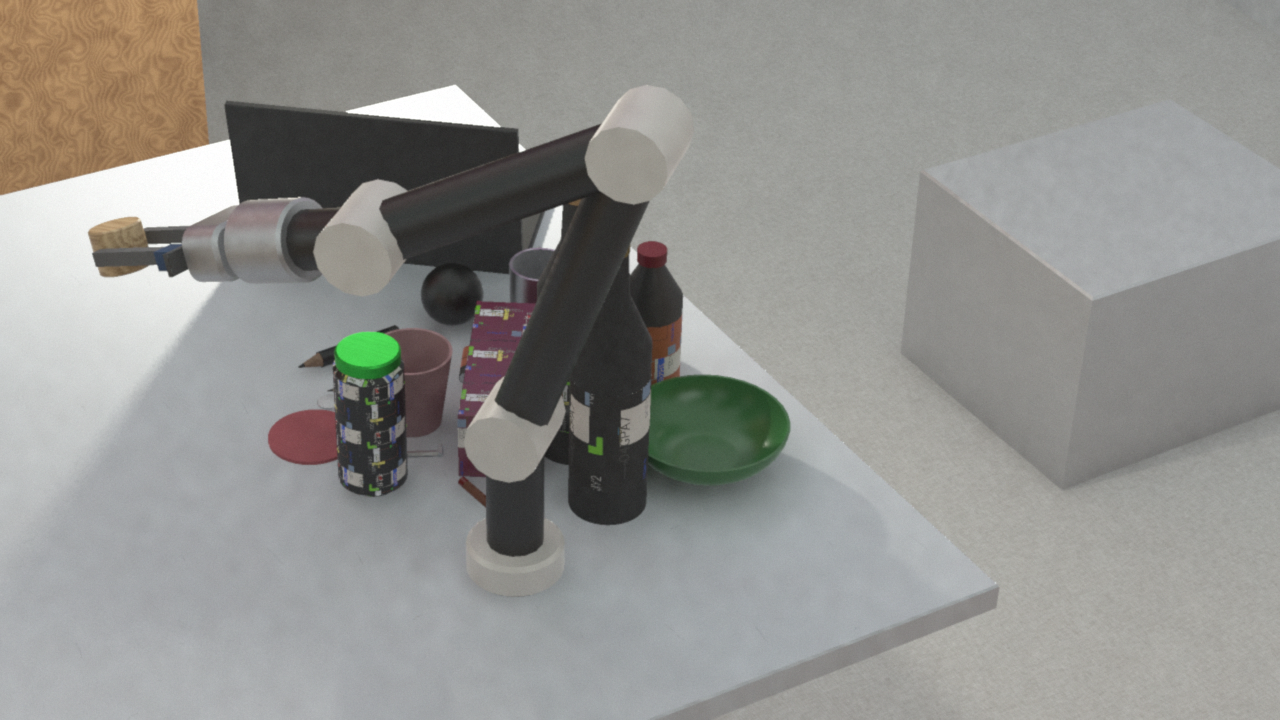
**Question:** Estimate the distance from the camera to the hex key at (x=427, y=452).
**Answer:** approx. 7.7 feet

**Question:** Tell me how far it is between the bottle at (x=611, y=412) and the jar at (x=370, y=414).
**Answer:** approx. 0.8 feet

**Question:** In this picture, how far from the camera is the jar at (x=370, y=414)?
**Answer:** approx. 7.4 feet

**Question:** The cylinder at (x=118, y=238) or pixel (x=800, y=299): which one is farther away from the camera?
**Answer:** pixel (x=800, y=299)

